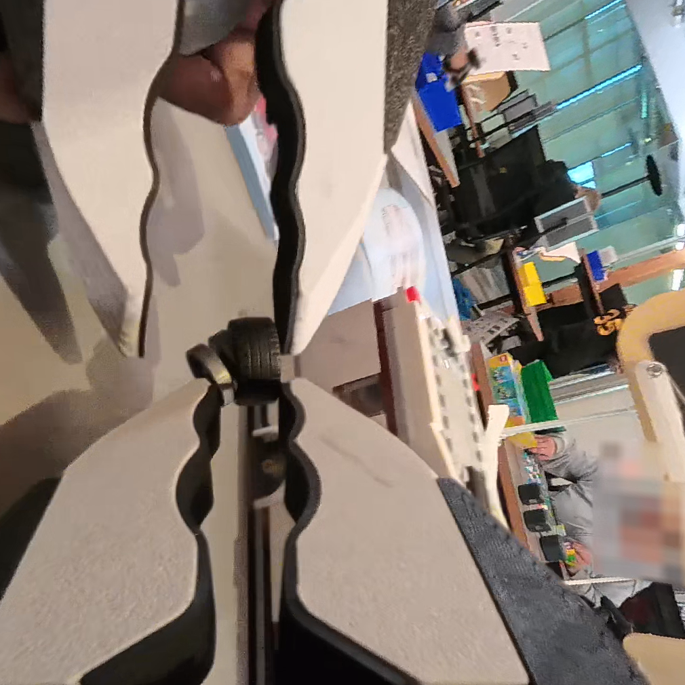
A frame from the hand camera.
I'd like to know the distance between pixel <482, 372> and pixel <49, 226>. Measure in millimeters. Reply in plain English.
Going straight from pixel <482, 372> to pixel <49, 226> covers 1726 mm.
Which is the more faraway one, pixel <365, 115> or pixel <482, 372>? Reply in plain English.
Between pixel <482, 372> and pixel <365, 115>, the one that lies farther from the camera is pixel <482, 372>.
Is the distance from the camera to pixel <49, 226> smaller than the distance from the camera to pixel <462, 2>?
yes
What depth does the camera see pixel <629, 418> at, in millimeters? Reply in plain English.
Seen from the camera, pixel <629, 418> lies at a depth of 4669 mm.
Roughly how far is pixel <629, 418> from pixel <365, 115> in the actual scene, in millimeters? Reply in plain English.
Straight-line distance, pixel <629, 418> to pixel <365, 115>: 5076 mm.
